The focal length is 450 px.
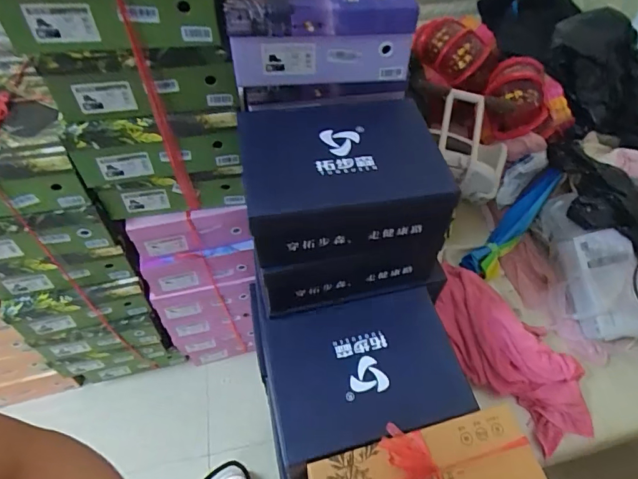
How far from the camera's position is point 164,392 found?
143.9 cm

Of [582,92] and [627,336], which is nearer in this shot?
[627,336]

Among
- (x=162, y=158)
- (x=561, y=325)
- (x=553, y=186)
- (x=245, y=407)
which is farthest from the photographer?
(x=245, y=407)

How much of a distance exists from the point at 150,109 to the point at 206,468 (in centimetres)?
101.8

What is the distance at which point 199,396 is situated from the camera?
1418mm

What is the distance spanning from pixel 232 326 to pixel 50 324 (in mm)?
420

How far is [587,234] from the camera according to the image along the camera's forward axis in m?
1.01

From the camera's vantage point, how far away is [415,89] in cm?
125.3

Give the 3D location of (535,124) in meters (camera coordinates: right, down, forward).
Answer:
(0.615, -0.327, 1.227)

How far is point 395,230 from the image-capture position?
657 millimetres

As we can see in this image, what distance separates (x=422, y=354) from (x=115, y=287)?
71.4 centimetres

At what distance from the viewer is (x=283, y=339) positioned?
73.9 centimetres

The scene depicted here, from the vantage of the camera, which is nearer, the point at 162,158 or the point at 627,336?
the point at 162,158

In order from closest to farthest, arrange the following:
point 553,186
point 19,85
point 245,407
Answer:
point 19,85 → point 553,186 → point 245,407

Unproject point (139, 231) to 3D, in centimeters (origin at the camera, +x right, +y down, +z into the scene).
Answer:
(-36.4, -1.7, 95.6)

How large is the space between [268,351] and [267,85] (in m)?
0.42

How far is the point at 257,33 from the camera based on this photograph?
65.0 cm

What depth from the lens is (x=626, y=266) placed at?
3.173ft

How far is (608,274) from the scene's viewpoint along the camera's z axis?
96.5 centimetres

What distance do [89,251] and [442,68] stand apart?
1152mm

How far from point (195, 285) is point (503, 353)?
2.328 feet

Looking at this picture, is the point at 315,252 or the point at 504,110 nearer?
the point at 315,252

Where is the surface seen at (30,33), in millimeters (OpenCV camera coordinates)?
(-377, -271, 627)
